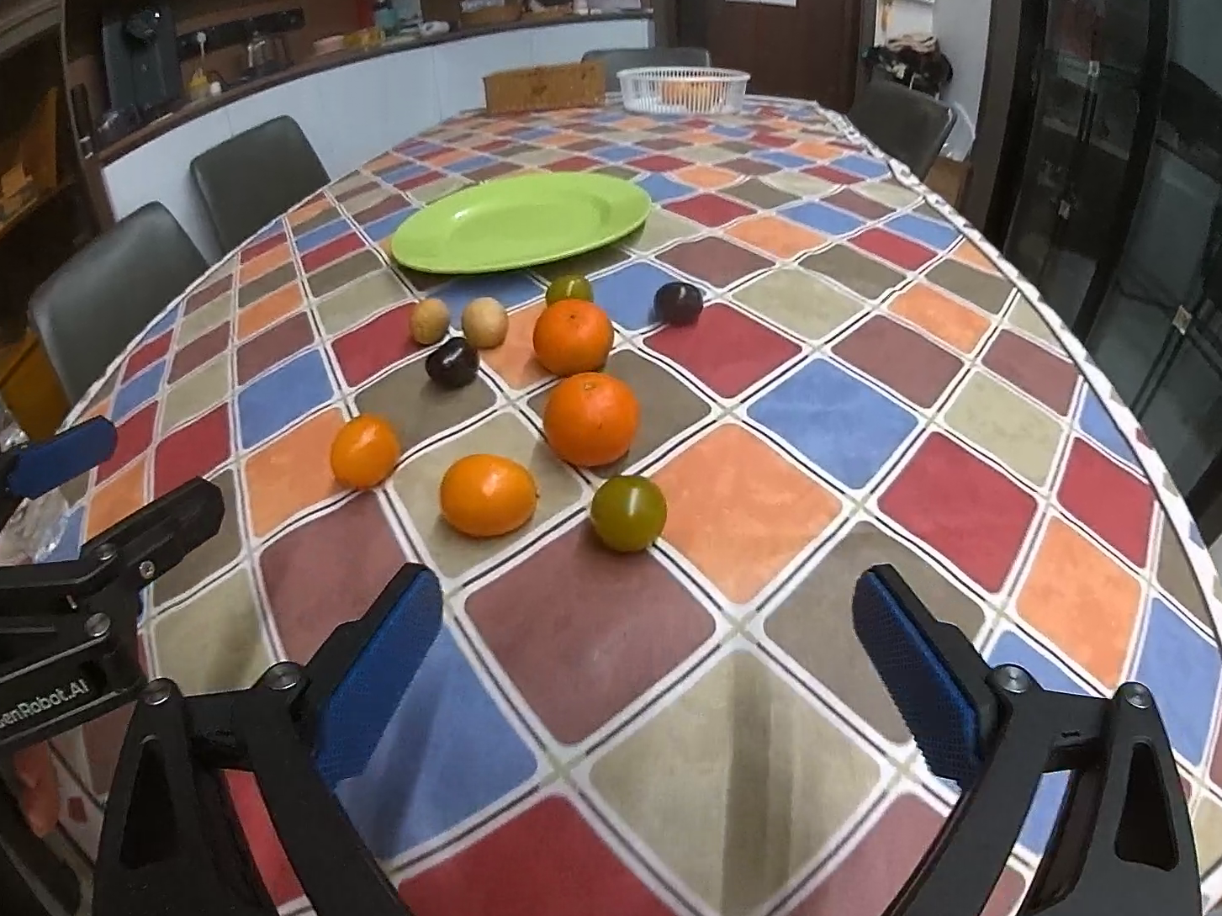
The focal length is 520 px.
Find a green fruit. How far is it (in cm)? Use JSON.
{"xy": [628, 512], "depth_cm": 17.8}
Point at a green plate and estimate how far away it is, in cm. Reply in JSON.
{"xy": [525, 220], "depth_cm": 42.7}
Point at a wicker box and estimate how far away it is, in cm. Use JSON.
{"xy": [567, 83], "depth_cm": 90.8}
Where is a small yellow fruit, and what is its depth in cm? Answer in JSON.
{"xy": [431, 315], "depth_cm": 28.4}
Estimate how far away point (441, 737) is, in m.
0.134
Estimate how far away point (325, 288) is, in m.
0.367
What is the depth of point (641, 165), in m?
0.563
